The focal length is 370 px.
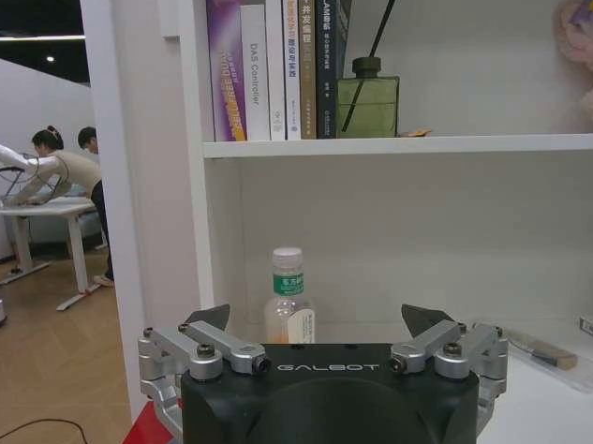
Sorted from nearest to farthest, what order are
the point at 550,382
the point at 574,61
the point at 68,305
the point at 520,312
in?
the point at 550,382 < the point at 574,61 < the point at 520,312 < the point at 68,305

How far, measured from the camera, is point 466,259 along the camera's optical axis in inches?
27.41

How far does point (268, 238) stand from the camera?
69.9 centimetres

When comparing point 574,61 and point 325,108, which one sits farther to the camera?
point 574,61

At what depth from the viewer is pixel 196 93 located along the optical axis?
0.423 m

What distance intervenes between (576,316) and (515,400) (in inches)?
13.52

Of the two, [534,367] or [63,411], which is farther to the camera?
[63,411]

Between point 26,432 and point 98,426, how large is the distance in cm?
29.6

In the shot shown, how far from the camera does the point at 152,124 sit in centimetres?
67.7

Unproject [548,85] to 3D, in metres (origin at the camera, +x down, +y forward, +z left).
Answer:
(-0.237, 0.638, -0.438)

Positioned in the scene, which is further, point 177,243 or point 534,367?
point 177,243

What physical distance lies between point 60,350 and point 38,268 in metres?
1.884

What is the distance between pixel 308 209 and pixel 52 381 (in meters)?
1.899

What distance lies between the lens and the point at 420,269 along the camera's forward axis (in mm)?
702

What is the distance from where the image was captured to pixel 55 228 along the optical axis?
3.974 m

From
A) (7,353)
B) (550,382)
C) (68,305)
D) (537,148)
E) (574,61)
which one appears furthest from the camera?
(68,305)

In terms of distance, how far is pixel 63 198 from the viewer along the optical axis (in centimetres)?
317.3

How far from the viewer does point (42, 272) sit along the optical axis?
3518 mm

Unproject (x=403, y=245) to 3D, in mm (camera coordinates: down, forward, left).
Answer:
(45, 695, -201)

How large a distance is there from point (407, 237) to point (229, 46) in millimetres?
448

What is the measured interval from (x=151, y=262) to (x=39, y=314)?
2503 mm

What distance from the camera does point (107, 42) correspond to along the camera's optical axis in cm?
64.3

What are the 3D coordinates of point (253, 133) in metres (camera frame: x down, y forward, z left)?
(-0.117, 0.488, 0.057)
